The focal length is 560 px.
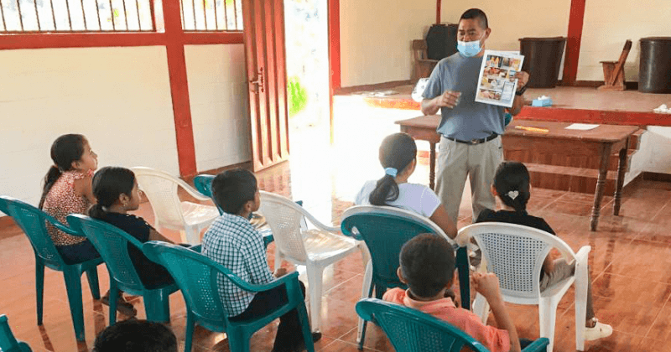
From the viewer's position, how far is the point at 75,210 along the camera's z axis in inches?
105

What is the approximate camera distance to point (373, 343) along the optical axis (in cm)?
252

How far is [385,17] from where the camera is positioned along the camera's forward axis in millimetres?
7969

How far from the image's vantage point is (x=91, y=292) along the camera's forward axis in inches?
123

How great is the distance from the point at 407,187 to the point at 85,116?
137 inches

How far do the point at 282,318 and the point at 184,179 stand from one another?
3634mm

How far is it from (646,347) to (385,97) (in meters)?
4.84

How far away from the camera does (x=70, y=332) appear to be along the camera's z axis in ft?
8.80

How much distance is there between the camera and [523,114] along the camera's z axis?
6.20 m

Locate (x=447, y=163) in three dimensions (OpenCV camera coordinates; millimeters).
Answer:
(647, -70, 3225)

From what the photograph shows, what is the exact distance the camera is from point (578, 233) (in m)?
3.96

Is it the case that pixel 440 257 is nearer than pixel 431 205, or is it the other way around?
pixel 440 257

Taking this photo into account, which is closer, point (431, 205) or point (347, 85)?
point (431, 205)

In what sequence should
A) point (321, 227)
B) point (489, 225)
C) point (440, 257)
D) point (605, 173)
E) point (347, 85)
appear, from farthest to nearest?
point (347, 85) → point (605, 173) → point (321, 227) → point (489, 225) → point (440, 257)

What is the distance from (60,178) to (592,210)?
3.50 metres

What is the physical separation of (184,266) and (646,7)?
8.18m

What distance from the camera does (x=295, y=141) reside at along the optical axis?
7891 millimetres

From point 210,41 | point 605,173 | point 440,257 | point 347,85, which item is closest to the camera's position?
point 440,257

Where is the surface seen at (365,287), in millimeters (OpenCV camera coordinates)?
(132, 494, 2480)

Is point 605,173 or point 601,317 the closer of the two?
point 601,317

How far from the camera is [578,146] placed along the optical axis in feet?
12.7

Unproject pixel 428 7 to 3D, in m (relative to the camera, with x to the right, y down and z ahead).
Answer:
(1.50, -2.72, 9.02)

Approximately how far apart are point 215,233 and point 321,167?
4207 mm
